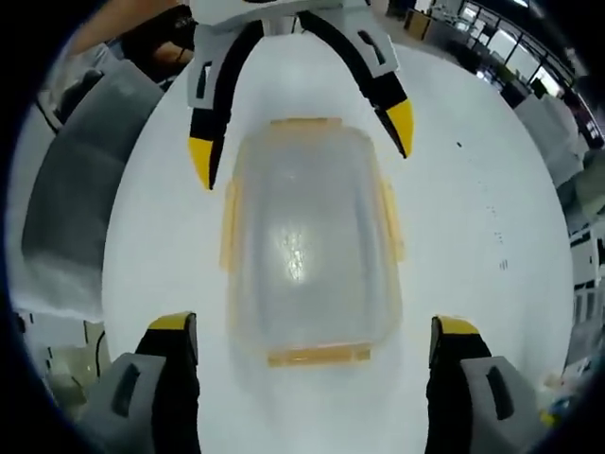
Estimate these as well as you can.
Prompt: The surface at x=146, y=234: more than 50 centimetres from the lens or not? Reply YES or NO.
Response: NO.

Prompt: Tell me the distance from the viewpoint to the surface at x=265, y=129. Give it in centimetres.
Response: 24.0 centimetres.

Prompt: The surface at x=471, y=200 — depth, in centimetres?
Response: 21.8 centimetres.

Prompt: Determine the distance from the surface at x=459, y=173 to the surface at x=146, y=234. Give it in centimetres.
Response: 44.6 centimetres.

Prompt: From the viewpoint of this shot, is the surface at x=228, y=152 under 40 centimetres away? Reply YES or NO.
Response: YES.

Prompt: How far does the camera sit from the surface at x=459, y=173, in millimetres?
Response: 231 millimetres.

